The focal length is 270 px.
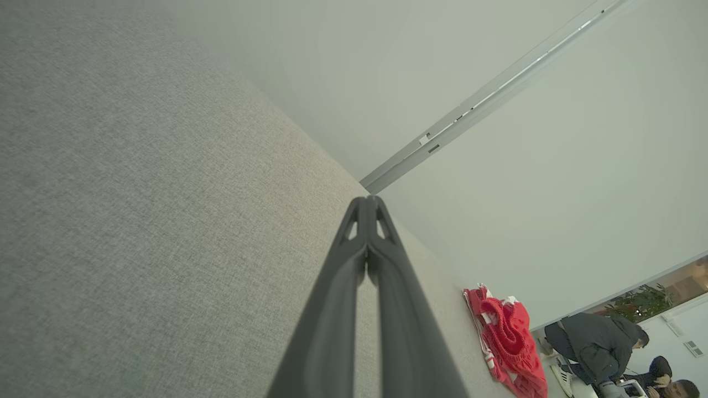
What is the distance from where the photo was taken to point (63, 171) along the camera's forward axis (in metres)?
0.16

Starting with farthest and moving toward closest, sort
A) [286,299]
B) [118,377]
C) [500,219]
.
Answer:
1. [500,219]
2. [286,299]
3. [118,377]

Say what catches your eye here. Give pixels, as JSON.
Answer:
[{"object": "seated person", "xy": [594, 340]}]

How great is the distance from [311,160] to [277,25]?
42.0 cm

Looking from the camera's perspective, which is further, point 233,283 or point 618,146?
point 618,146

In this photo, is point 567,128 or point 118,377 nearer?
point 118,377

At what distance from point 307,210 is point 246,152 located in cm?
9.2

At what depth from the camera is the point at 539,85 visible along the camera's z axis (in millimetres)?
672

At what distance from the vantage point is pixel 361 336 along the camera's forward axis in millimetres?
262

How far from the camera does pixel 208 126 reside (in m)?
0.27

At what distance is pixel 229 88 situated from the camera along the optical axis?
35.1 centimetres

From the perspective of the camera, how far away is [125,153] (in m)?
0.19

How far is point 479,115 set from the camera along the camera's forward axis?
720 millimetres

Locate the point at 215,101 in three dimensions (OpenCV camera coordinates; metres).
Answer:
(-0.160, -0.101, 0.309)

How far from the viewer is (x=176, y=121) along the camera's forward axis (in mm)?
246

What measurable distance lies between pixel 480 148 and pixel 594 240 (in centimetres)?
59.8

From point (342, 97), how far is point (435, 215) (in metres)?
0.49

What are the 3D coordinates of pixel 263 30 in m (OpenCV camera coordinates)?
(-0.213, -0.375, 0.626)
